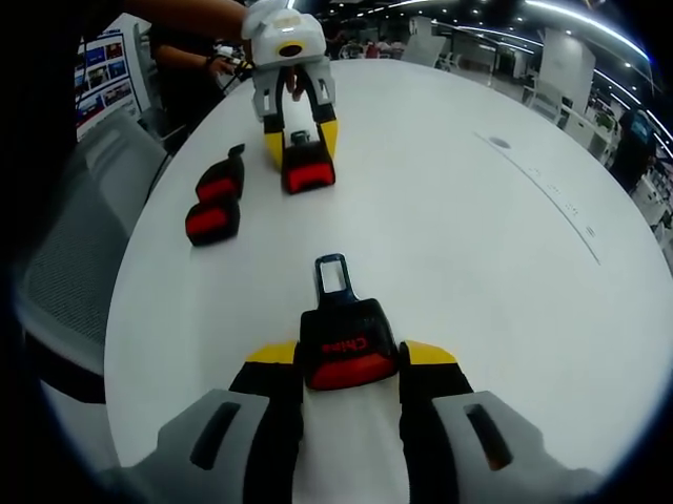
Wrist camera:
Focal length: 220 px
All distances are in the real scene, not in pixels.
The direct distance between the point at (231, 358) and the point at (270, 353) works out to 6.1 centimeters.
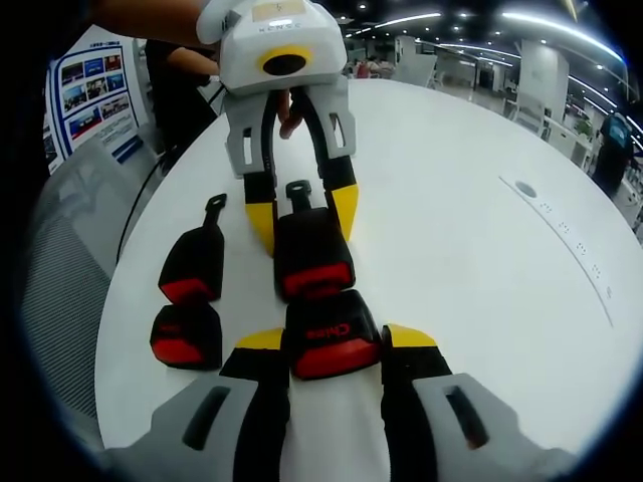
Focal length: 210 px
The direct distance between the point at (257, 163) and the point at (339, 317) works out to 11.9 centimeters.
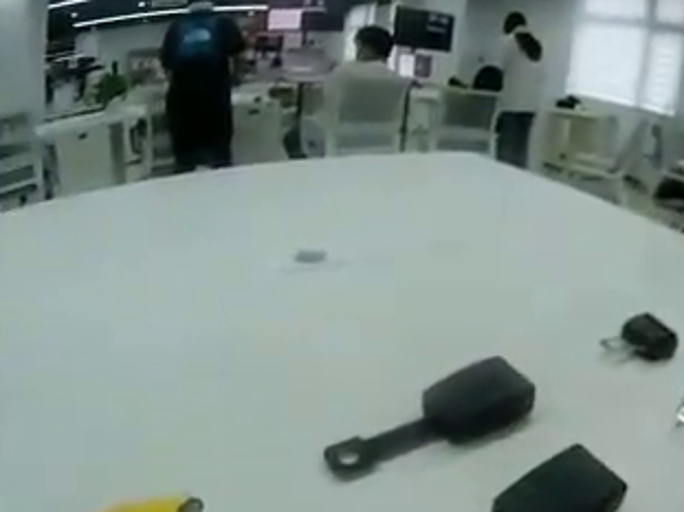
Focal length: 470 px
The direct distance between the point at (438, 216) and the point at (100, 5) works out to 602.2 centimeters.
